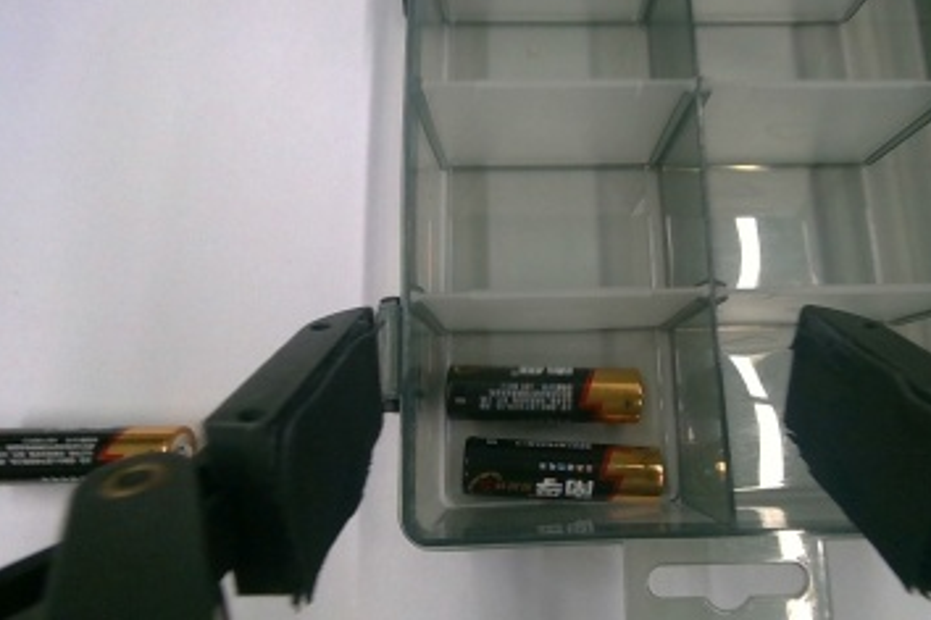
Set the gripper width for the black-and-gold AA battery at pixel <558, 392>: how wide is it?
1.3 cm

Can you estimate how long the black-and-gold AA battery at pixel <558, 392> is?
4.9 cm

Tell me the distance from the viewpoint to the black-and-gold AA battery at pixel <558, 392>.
14.3 cm

